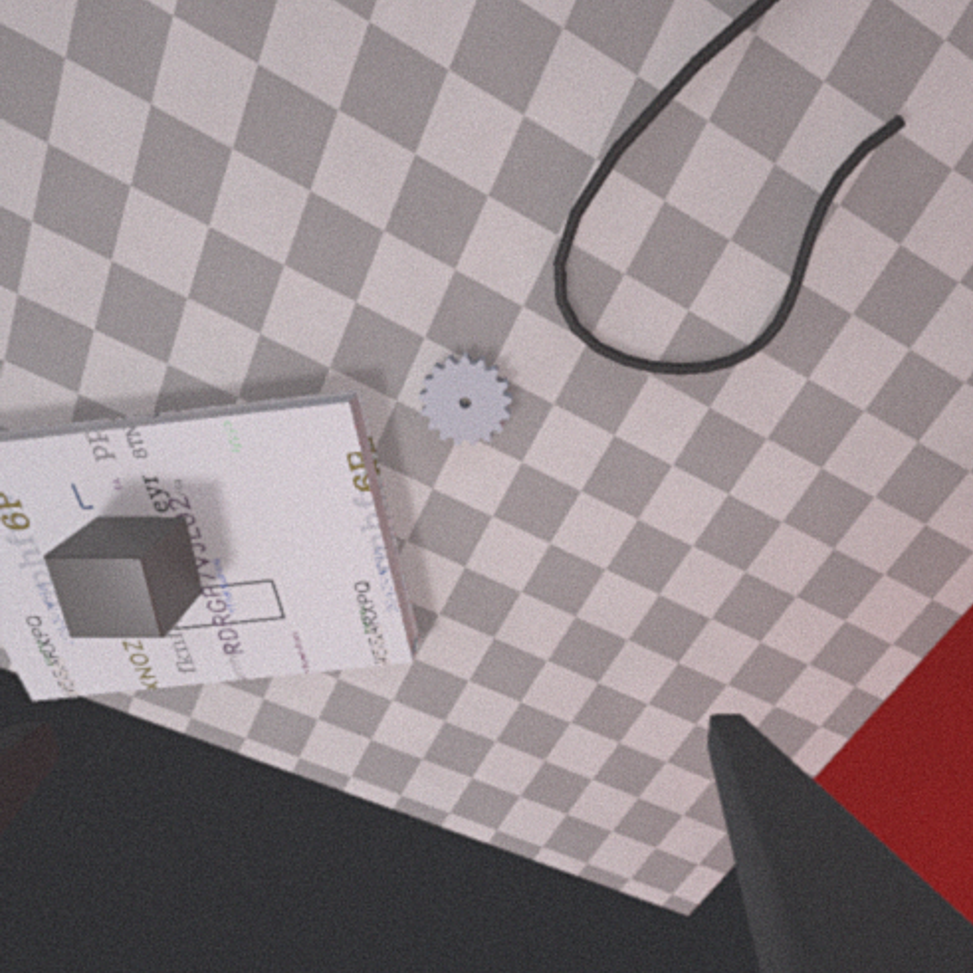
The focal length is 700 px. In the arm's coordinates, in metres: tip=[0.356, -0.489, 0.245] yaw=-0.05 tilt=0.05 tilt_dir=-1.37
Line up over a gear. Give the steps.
Gear: pixel (472, 387)
Where the gripper would land: (491, 372)
Gap right in the image ≈ -0.010 m
Gap up in the image ≈ -0.007 m
Image right, in the arm's axes = (cos(yaw), sin(yaw)) = (cos(-0.05), sin(-0.05)) = (0.999, -0.050)
Image up, in the arm's axes = (-sin(yaw), cos(yaw)) = (0.050, 0.999)
Move = gap right × image right + gap up × image up = -0.010 × (0.999, -0.050) + (-0.007) × (0.050, 0.999) = (-0.010, -0.006) m
Target = tip + move = (0.356, -0.489) + (-0.010, -0.006) = (0.346, -0.495) m
Distance to move = √((-0.010)² + (-0.006)²) = 0.012 m
Already lined up (within 0.02 m)? 0.012 < 0.02, so yes
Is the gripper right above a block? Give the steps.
Block: pixel (125, 577)
Where the gripper would land: (491, 372)
Gap right in the image ≈ -0.165 m
Gap up in the image ≈ -0.075 m
Image right, in the arm's axes = (cos(yaw), sin(yaw)) = (cos(-0.05), sin(-0.05)) = (0.999, -0.050)
Image up, in the arm's axes = (-sin(yaw), cos(yaw)) = (0.050, 0.999)
Move = gap right × image right + gap up × image up = -0.165 × (0.999, -0.050) + (-0.075) × (0.050, 0.999) = (-0.169, -0.067) m
Target = tip + move = (0.356, -0.489) + (-0.169, -0.067) = (0.187, -0.556) m
Distance to move = √((-0.169)² + (-0.067)²) = 0.182 m
Lined up (within 0.02 m)? 0.182 ≥ 0.02, so no
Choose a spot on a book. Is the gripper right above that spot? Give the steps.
Book: pixel (252, 536)
Where the gripper would land: (491, 372)
Gap right in the image ≈ -0.125 m
Gap up in the image ≈ -0.077 m
Image right, in the arm's axes = (cos(yaw), sin(yaw)) = (cos(-0.05), sin(-0.05)) = (0.999, -0.050)
Image up, in the arm's axes = (-sin(yaw), cos(yaw)) = (0.050, 0.999)
Move = gap right × image right + gap up × image up = -0.125 × (0.999, -0.050) + (-0.077) × (0.050, 0.999) = (-0.129, -0.071) m
Target = tip + move = (0.356, -0.489) + (-0.129, -0.071) = (0.227, -0.560) m
Distance to move = √((-0.129)² + (-0.071)²) = 0.147 m
Lined up (within 0.02 m)? 0.147 ≥ 0.02, so no
